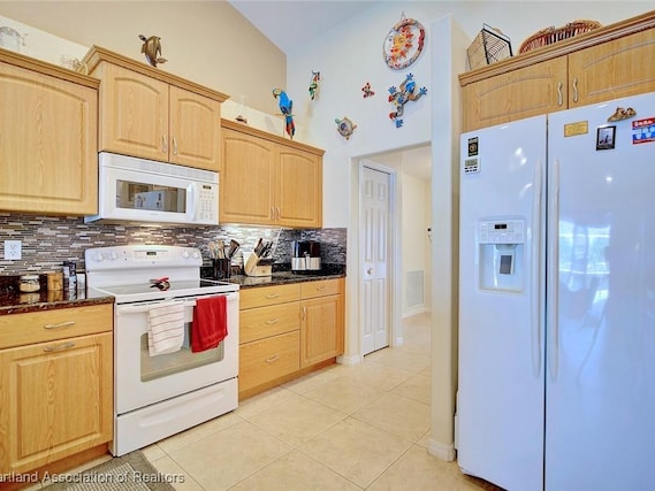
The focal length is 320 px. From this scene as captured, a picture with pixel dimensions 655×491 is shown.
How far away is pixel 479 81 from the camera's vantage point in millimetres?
1767

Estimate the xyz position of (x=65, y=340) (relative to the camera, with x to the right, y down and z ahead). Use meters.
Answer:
(-1.35, 0.49, 1.72)

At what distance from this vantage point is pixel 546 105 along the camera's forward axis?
1.55 m

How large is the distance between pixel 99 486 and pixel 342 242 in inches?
98.2

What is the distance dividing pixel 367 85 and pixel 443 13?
863 millimetres

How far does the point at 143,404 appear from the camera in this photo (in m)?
1.95

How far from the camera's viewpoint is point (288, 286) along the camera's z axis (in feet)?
9.29

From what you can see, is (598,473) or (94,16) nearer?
(598,473)

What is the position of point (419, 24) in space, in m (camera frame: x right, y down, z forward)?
(0.84, -1.99, 2.85)

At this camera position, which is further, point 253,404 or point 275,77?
point 275,77

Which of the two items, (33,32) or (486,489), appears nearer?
(486,489)

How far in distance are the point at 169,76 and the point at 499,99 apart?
2.16m

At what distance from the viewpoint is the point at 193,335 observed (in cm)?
213

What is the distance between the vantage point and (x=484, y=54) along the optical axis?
6.21 feet

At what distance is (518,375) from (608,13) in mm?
2366

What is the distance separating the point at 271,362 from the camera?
8.81 feet

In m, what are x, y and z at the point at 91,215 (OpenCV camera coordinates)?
(-1.52, -0.19, 2.15)

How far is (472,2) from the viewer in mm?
2534

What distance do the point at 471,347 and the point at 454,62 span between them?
159 cm

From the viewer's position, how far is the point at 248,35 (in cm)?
345

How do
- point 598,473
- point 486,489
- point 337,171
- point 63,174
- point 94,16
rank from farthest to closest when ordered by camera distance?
point 337,171
point 94,16
point 63,174
point 486,489
point 598,473

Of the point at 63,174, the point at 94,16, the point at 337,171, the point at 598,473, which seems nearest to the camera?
the point at 598,473

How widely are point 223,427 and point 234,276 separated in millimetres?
1284
